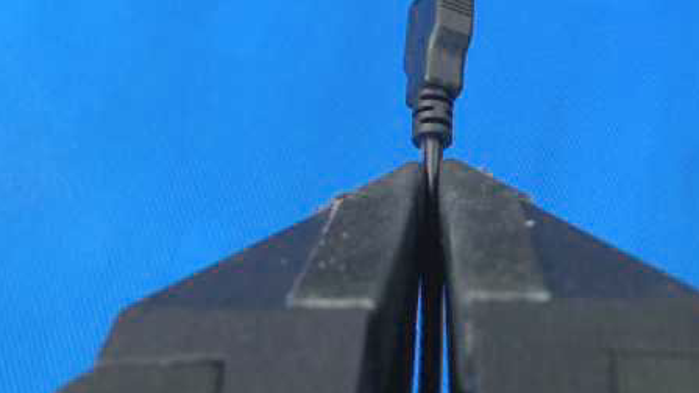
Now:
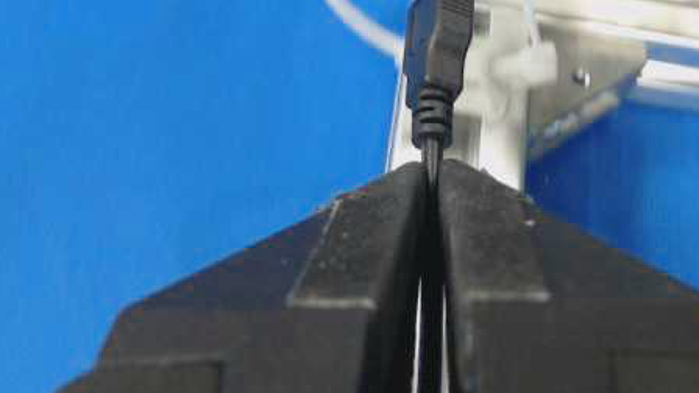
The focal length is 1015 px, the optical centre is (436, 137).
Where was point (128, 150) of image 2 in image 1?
[640, 92]
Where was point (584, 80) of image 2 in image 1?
out of view
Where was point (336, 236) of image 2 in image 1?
on the gripper
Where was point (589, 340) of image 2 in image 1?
on the gripper
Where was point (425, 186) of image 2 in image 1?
on the gripper
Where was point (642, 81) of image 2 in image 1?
out of view
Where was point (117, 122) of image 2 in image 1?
[630, 69]
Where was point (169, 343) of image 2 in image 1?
on the gripper
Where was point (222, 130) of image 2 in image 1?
out of view
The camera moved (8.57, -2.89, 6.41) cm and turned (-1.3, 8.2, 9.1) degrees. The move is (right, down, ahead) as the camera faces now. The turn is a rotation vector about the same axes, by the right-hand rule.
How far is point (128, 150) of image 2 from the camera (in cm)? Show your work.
Same point in image 1: (640, 92)
Lens distortion: small
Corrected for the turn = (640, 92) rotated by (1.3, -8.2, -9.1) degrees = (482, 50)
Disparity in x = 482 - 128 = 354 px
Pixels from centre = 482 - 436 = 46 px
Depth = (focal length * move right - pixels from centre * move ahead) / disparity = (1015 * 8.57 - 46 * 6.41) / 354 = (8698.55 - 294.86) / 354 = 8403.69 / 354 = 23.7 cm
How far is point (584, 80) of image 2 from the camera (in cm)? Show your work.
Same point in image 1: out of view, so can't triangulate
Depth ≈ 23.8 cm
